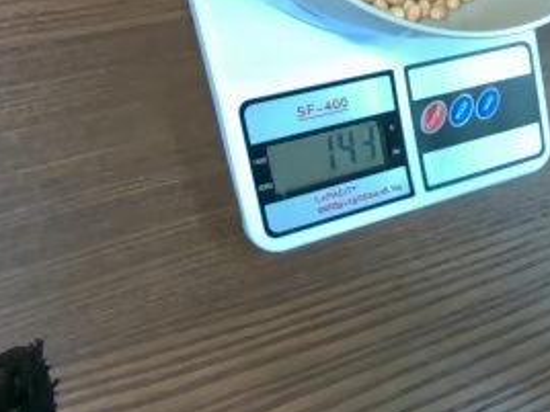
1. Need depth of point (473, 349) from the camera. (in centimetres)
About 30.9 centimeters
2. what depth is point (218, 275) at
(in centimetres)
About 27.9 centimeters
3. closest to cam between point (284, 60) and point (473, 281)?
Point (284, 60)
4. What distance is point (397, 283) from the camera at, in centimetres?
About 29.9 centimeters
